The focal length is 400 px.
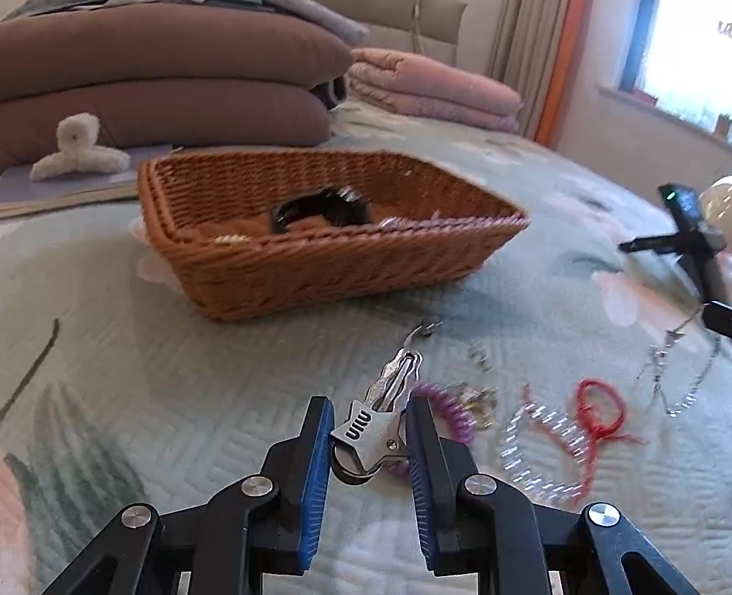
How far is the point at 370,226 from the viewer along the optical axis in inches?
8.89

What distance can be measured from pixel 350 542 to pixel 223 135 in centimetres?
57.8

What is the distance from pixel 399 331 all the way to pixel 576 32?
2.261 metres

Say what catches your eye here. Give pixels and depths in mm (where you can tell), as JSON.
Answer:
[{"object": "gold charm", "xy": [475, 400], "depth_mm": 217}, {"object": "small silver clasp", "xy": [423, 331], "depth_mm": 261}, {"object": "red cord bracelet", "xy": [600, 409]}, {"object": "silver key", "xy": [375, 426], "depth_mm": 122}, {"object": "clear bead bracelet", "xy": [537, 445]}, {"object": "bedspread", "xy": [119, 379], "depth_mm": 181}]

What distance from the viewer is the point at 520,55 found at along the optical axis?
75.71 inches

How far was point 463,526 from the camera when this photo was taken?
0.071 metres

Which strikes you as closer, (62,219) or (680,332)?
(62,219)

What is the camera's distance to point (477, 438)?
0.196m

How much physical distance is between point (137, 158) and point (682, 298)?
2.470 ft

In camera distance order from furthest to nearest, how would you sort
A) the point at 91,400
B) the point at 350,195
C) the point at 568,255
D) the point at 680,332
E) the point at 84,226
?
the point at 568,255
the point at 680,332
the point at 84,226
the point at 350,195
the point at 91,400

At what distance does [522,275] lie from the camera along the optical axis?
1.211 feet

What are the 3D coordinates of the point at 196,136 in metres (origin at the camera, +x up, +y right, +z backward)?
(0.240, -0.253, -0.530)

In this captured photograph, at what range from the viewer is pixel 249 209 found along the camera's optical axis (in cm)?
34.4

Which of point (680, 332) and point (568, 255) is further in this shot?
point (568, 255)

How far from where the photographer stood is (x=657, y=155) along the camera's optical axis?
1495 mm

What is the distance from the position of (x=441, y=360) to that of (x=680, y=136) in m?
1.997

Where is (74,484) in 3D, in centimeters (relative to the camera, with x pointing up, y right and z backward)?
(-8.0, -12.7, -12.6)

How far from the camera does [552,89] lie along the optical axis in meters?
1.826
